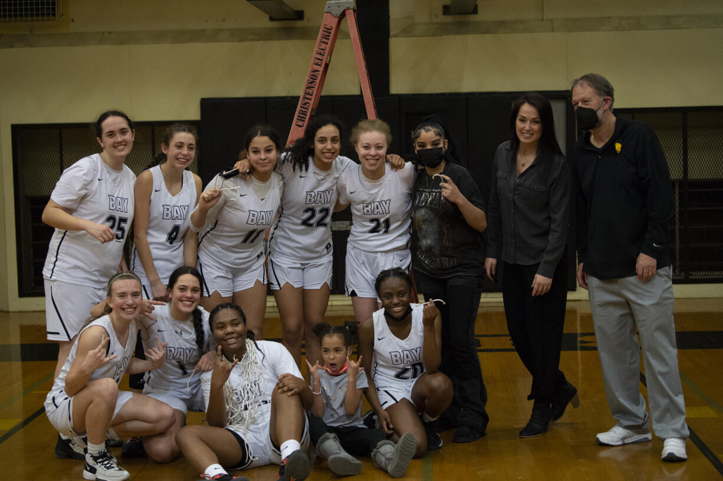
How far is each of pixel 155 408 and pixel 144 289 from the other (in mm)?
705

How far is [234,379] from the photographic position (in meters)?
3.53

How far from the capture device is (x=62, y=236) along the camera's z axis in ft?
12.4

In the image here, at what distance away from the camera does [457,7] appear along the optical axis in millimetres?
7965

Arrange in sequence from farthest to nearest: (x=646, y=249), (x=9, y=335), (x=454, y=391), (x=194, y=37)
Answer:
(x=194, y=37) → (x=9, y=335) → (x=454, y=391) → (x=646, y=249)

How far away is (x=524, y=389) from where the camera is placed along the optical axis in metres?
4.83

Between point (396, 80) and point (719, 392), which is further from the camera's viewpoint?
point (396, 80)

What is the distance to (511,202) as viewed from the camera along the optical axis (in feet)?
12.6

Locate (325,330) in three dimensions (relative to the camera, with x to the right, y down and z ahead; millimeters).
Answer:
(-188, 477, 3766)

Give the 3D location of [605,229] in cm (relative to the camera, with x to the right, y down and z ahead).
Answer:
(121, -5, 355)

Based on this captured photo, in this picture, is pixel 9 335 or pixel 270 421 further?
pixel 9 335

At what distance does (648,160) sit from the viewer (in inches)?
136

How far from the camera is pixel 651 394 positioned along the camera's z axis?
350cm

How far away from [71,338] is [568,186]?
2.73 metres

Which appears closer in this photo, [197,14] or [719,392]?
[719,392]

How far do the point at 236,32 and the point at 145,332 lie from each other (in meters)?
5.51

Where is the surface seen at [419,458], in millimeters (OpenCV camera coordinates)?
(294, 1103, 3617)

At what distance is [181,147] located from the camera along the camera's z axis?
156 inches

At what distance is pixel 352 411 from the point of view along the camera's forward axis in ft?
11.9

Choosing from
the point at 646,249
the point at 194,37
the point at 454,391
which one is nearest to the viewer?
the point at 646,249

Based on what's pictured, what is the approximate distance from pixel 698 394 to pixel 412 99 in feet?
15.3

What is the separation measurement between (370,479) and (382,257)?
3.97 ft

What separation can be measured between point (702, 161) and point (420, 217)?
5681 mm
